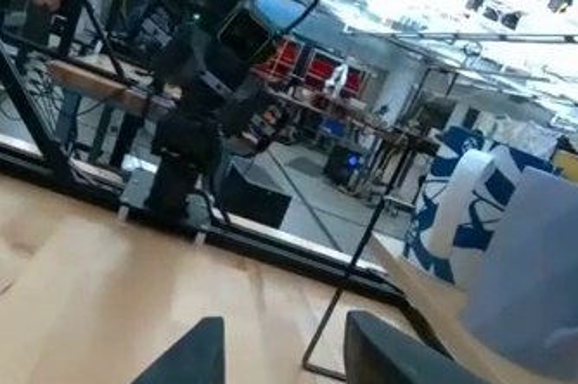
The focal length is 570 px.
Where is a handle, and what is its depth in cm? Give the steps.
Location: (476, 161)
Opposite edges: (431, 253), (480, 151)
Span in pixels = √((480 − 431)² + (253 − 151)²) = 113 px
Physical span ≈ 7.8 cm
Distance = focal length × physical span / span in pixels = 570 × 7.8 / 113 = 39.3 cm
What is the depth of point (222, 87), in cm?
58.6
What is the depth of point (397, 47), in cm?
488.5
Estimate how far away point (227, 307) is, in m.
0.61
